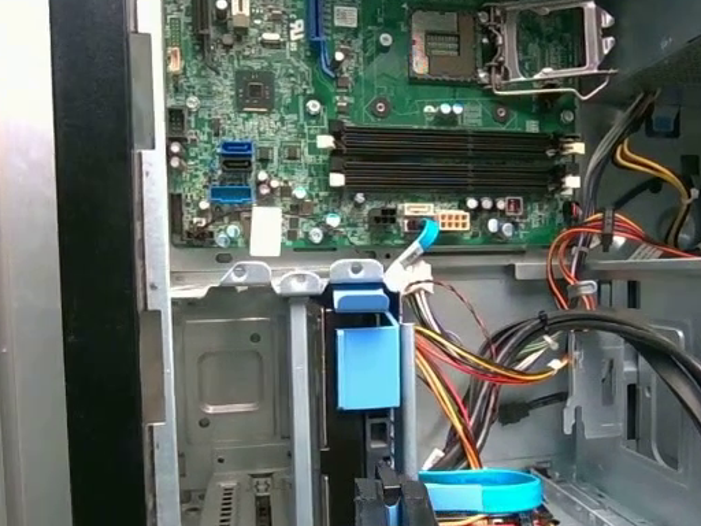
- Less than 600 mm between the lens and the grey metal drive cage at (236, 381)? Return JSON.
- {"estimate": true}
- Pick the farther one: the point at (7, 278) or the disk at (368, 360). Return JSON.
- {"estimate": "point at (7, 278)"}
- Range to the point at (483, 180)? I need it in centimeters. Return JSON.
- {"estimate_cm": 32.3}
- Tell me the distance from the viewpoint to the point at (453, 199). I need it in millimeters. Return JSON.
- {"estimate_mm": 325}
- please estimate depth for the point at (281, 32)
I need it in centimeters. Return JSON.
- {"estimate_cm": 31.0}
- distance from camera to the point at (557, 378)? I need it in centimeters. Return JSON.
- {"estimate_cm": 34.7}
